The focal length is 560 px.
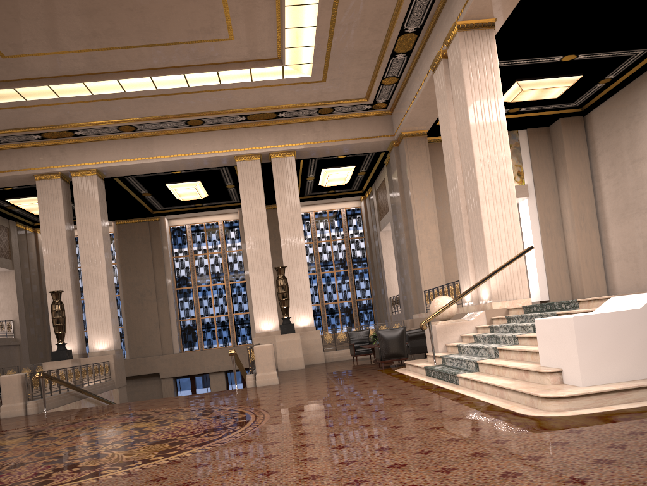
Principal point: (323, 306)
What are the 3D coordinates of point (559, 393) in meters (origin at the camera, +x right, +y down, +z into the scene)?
(2.11, 0.78, 4.98)

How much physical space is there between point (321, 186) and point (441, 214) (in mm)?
6462

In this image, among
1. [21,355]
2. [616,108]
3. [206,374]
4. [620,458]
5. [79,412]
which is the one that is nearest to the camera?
[620,458]

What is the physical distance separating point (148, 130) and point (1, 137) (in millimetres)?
3904

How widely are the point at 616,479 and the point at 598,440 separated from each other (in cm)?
91

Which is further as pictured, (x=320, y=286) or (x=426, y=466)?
(x=320, y=286)

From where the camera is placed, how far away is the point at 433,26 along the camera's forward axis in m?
11.9

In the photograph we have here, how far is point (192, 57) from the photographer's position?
12664 mm

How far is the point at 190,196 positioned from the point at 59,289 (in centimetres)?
614

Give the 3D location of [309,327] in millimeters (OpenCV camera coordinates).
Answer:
(-400, 601, 16375)

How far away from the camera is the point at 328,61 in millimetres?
13309

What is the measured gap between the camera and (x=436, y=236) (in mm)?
16033

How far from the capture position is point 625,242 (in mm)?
15347

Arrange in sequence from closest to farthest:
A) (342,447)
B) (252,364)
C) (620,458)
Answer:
(620,458), (342,447), (252,364)

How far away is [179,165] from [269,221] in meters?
6.85

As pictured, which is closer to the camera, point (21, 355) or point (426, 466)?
point (426, 466)

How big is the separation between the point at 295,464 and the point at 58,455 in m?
3.03

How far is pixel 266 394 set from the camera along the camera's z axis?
9.31 meters

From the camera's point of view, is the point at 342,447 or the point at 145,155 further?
the point at 145,155

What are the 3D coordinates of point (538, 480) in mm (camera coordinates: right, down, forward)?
(1191, 960, 3082)

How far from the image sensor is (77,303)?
16.3 meters

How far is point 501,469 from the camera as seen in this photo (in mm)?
3372

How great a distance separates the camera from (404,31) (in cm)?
1221
